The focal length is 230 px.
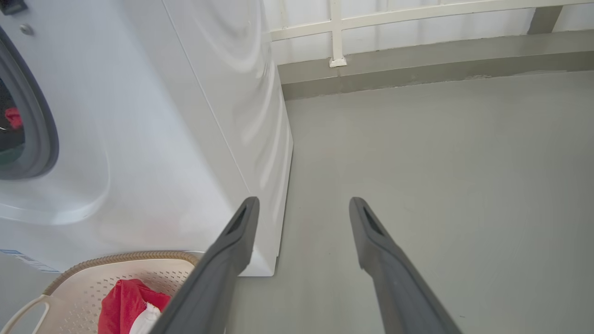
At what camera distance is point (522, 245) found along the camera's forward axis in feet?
1.245

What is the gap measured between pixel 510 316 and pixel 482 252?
10.2cm

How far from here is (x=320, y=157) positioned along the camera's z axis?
25.71 inches

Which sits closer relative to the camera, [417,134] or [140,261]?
[140,261]

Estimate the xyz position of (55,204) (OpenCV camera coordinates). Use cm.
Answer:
(-35.1, 5.9, 31.5)

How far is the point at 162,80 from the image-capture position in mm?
169

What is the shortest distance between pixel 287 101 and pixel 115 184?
765 mm

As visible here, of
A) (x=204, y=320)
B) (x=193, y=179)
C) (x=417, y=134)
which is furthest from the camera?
(x=417, y=134)

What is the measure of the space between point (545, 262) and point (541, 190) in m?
0.170

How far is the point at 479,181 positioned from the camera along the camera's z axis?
49.3 cm

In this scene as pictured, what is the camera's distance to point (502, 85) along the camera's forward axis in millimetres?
743

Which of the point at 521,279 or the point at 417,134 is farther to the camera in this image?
the point at 417,134

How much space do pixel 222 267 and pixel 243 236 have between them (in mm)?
13

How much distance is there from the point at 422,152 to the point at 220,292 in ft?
2.103

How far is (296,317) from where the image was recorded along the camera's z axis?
36.9cm

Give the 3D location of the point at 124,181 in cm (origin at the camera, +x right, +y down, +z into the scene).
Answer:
(-18.7, 1.9, 24.4)

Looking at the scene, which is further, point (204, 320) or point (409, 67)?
point (409, 67)

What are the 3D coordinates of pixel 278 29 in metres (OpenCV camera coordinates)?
(-0.070, -0.522, 0.877)

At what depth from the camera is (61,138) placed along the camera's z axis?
0.234m

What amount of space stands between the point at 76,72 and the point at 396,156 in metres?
0.616

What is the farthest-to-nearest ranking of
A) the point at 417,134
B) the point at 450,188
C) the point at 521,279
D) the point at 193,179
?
the point at 417,134 → the point at 450,188 → the point at 521,279 → the point at 193,179

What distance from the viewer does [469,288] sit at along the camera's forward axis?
1.153 feet

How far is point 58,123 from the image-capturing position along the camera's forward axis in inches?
8.69
